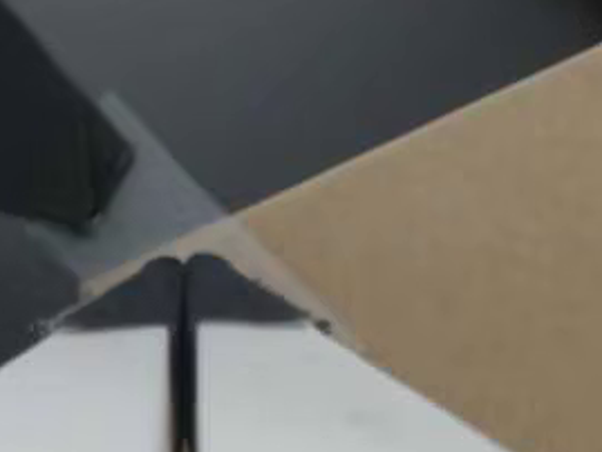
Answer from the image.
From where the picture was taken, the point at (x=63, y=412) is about 8.4cm away.
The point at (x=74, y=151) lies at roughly 16.1cm from the camera.
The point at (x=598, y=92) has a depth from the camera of 18.2cm.
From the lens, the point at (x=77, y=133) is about 16.1cm away.
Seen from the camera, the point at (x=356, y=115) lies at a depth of 34.9cm.
